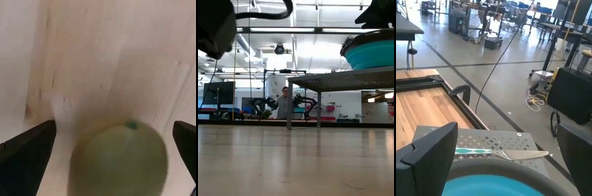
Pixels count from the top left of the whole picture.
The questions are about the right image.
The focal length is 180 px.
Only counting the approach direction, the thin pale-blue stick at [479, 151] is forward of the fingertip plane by 15.8 cm.
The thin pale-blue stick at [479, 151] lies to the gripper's left.
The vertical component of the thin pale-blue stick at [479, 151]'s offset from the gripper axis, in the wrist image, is 13.5 cm down.
